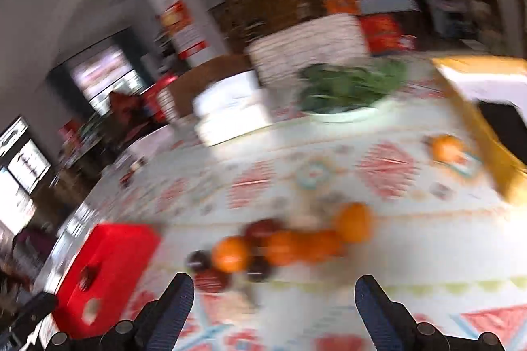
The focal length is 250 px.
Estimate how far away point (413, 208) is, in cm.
20.9
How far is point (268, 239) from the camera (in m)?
0.226
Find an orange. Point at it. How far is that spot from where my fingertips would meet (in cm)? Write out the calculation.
Where the fingertips would meet: pixel (275, 278), depth ≈ 12.9 cm
Orange: pixel (231, 254), depth ≈ 22.8 cm
Ahead = object depth − fingertip depth = 22.8 − 12.9 = 9.9 cm
Right of the fingertips ≈ -4.0 cm
Down from the fingertips ≈ 0.6 cm
Straight-line distance = √(ahead² + right² + down²) = √(9.9² + (-4.0)² + 0.6²) = 10.7 cm
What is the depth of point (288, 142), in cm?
38.0
